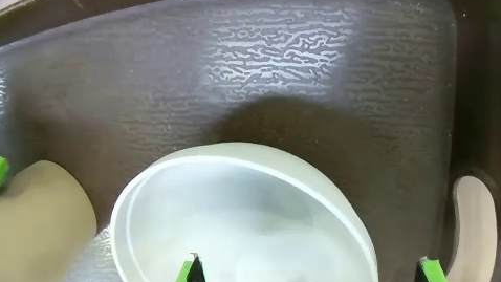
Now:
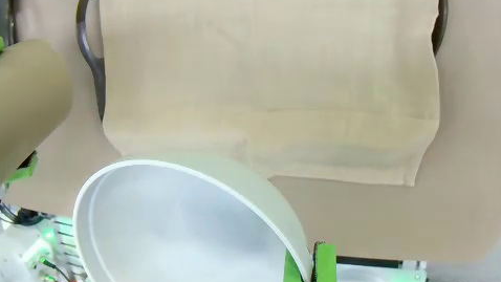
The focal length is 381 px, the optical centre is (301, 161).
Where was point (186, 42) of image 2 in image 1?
[76, 258]
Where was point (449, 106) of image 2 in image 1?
out of view
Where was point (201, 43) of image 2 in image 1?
[96, 265]
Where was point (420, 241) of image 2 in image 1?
out of view
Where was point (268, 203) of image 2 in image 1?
moved
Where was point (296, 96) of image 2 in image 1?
out of view
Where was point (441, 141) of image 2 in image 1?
out of view
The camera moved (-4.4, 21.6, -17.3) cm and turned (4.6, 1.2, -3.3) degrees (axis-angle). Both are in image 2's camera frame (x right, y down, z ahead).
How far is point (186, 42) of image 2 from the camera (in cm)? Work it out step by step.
In image 1: (76, 258)
Lens distortion: too large to triangulate
Depth ~ 40.5 cm
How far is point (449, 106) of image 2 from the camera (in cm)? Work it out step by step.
In image 1: out of view, so can't triangulate
Depth ~ 38.8 cm
